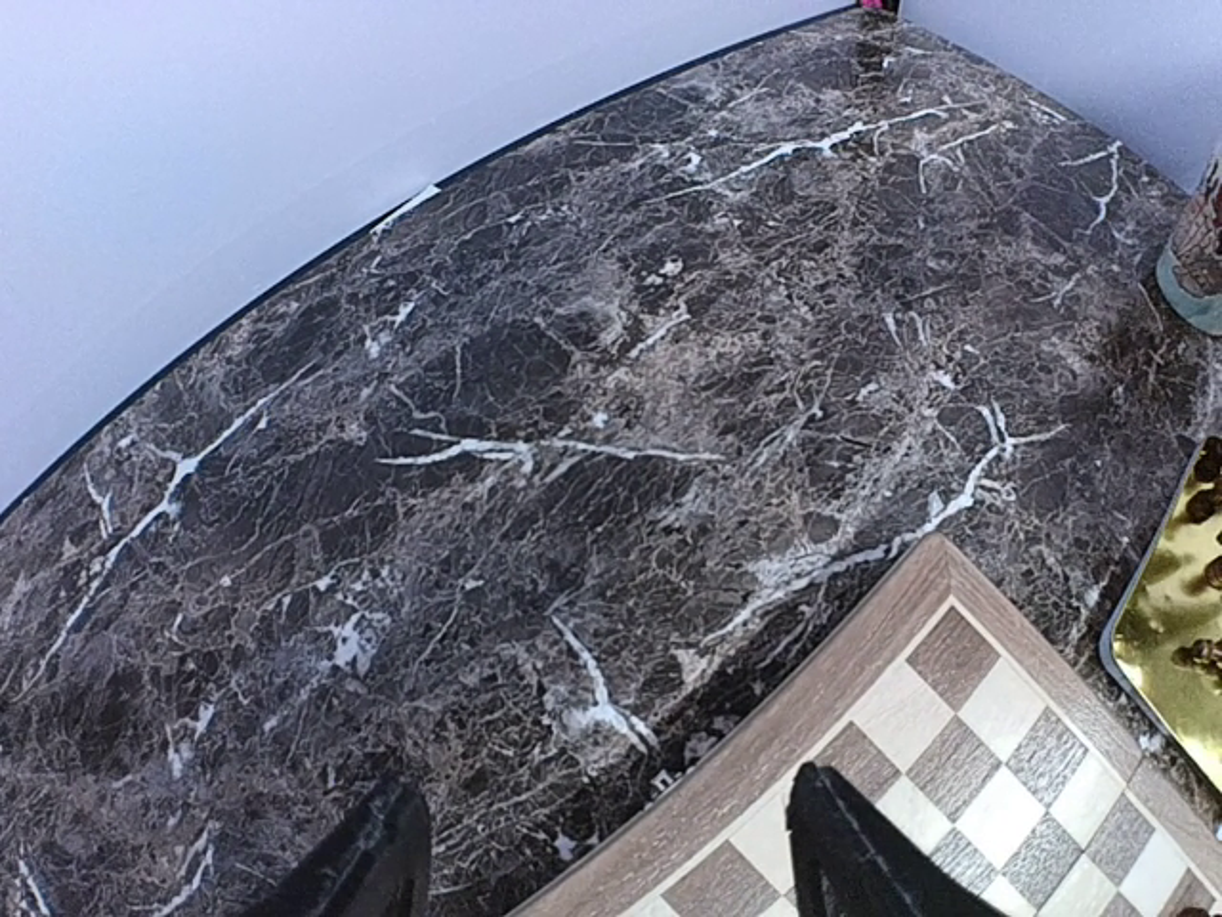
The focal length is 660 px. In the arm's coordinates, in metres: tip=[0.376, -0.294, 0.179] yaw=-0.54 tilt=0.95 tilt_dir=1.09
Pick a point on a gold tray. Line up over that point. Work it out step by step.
Gold tray: at (1142, 648)
Going straight down, the gripper lands at: (638, 806)
Error right in the picture: about 0.246 m
Error up in the picture: about 0.037 m
Picture right, in the arm's axes = (cos(yaw), sin(yaw)) = (cos(-0.54), sin(-0.54)) = (0.858, -0.514)
Picture up, in the arm's axes = (-sin(yaw), cos(yaw)) = (0.514, 0.858)
Move = error right * picture right + error up * picture up = 0.246 * (0.858, -0.514) + 0.037 * (0.514, 0.858) = (0.230, -0.095) m
Target = tip + move = (0.376, -0.294) + (0.230, -0.095) = (0.606, -0.389) m
Distance to move = sqrt(0.230^2 + (-0.095)^2) = 0.249 m
Already lined up (within 0.02 m)? 0.249 >= 0.02, so no
